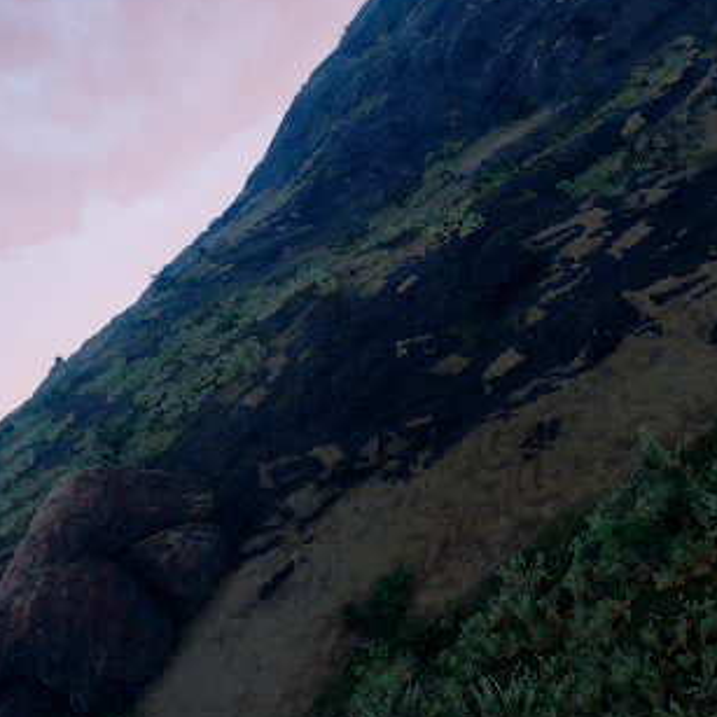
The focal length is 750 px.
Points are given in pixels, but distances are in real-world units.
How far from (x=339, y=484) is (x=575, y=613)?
6222 mm

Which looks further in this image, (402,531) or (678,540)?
(402,531)

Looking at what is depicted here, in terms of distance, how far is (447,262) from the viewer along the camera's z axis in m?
14.3

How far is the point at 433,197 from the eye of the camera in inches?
827

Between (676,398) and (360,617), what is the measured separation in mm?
4144

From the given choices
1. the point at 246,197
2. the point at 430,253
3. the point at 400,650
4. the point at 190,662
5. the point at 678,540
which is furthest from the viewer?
the point at 246,197

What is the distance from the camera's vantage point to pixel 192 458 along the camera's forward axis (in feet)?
49.5

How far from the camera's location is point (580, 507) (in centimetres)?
780

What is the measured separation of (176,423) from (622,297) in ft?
33.5

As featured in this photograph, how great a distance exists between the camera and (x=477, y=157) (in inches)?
777

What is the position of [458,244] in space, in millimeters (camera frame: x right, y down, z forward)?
(1995, -2302, 14506)

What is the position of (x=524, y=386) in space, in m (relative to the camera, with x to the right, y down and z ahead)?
(2.47, 0.36, 11.09)

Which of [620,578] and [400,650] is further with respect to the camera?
[400,650]

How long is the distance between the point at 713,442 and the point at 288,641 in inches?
216

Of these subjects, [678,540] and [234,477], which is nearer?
[678,540]

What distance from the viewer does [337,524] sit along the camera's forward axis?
11.3 meters

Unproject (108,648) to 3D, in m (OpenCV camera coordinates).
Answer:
(-3.17, 3.62, 11.38)

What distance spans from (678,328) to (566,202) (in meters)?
4.98

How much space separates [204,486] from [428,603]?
6611 mm

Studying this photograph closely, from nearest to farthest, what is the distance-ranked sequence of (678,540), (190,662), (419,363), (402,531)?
(678,540) → (402,531) → (190,662) → (419,363)

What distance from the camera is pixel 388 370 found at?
43.5 ft

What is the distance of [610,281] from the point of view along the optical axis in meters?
11.3

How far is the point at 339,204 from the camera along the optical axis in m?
26.5
